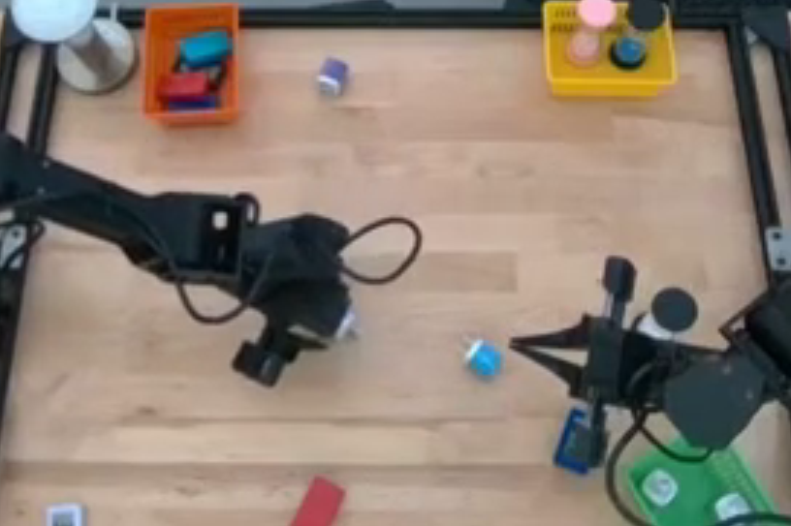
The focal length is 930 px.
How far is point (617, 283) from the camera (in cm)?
78.7
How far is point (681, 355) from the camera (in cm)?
75.8
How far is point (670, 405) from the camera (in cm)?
75.6
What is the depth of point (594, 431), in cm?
75.3
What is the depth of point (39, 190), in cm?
71.7
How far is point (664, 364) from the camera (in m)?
0.755
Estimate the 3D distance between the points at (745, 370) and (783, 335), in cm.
8.3
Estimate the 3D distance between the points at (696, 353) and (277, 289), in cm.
39.1
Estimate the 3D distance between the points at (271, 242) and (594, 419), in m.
0.315
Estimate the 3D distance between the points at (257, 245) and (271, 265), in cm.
2.4
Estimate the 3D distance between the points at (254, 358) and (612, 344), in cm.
37.4
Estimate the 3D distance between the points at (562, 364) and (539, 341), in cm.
3.1
